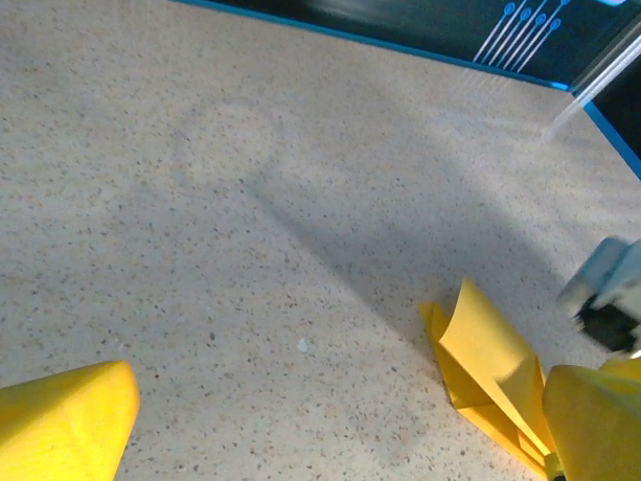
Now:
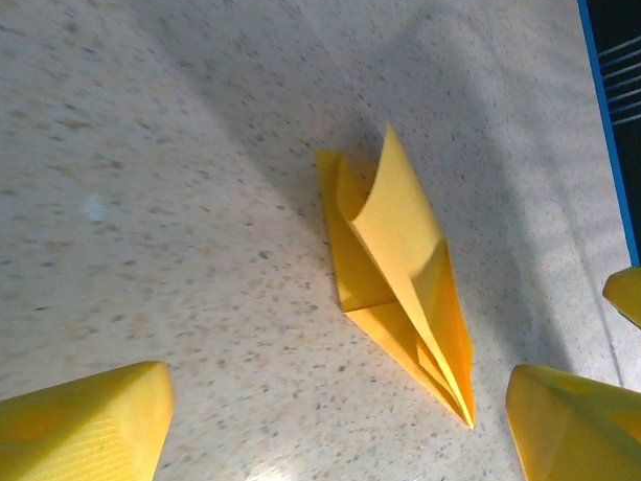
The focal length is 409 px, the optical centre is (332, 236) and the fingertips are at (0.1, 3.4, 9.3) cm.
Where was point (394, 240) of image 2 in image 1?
[477, 350]
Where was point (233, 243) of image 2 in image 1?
[375, 362]
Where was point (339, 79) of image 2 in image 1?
[426, 257]
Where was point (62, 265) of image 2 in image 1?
[291, 375]
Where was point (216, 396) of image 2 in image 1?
[377, 461]
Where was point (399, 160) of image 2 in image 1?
[477, 299]
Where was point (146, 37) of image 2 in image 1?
[317, 257]
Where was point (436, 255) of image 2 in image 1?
[525, 367]
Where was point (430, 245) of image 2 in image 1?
[516, 358]
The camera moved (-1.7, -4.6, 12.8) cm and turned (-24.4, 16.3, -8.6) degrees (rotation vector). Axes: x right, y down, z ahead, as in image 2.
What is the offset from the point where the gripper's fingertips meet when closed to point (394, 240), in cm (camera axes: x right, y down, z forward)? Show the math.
Same point in image 1: (477, 350)
Lens distortion: small
Without the rotation = (477, 350) rotated by (24.4, -16.3, 8.6) degrees = (347, 181)
Shift in y = 181 - 240 = -59 px
Pixels from centre = 181 - 236 = -55 px
Depth = (focal length * move down - pixels from centre * move ahead) / shift = (409 * (-4.6) - (-55) * 12.8) / (-59) = (-1881.4 - (-704)) / (-59) = -1177.4 / (-59) = 20.0 cm
Right of the camera = (x - centre x) * depth / focal length = (394 - 332) * 20.0 / 409 = 3.0 cm
Down from the camera = (y - centre y) * depth / focal length = (240 - 236) * 20.0 / 409 = 0.2 cm
From the fingertips = (right, down, depth) - fingertips = (3.0, 0.2, 20.0) - (0.1, 3.4, 9.3) = (2.9, -3.2, 10.7) cm
Between the fingers? no
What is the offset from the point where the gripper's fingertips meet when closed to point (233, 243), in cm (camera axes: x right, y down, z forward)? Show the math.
Same point in image 1: (375, 362)
Lens distortion: small
Without the rotation = (375, 362) rotated by (24.4, -16.3, 8.6) degrees = (251, 180)
Shift in y = 180 - 243 = -63 px
Pixels from centre = 180 - 236 = -56 px
Depth = (focal length * move down - pixels from centre * move ahead) / shift = (409 * (-4.6) - (-56) * 12.8) / (-63) = (-1881.4 - (-716.8)) / (-63) = -1164.6 / (-63) = 18.5 cm
Right of the camera = (x - centre x) * depth / focal length = (233 - 332) * 18.5 / 409 = -4.5 cm
Down from the camera = (y - centre y) * depth / focal length = (243 - 236) * 18.5 / 409 = 0.3 cm
From the fingertips = (right, down, depth) - fingertips = (-4.5, 0.3, 18.5) - (0.1, 3.4, 9.3) = (-4.6, -3.1, 9.2) cm
Between the fingers? no
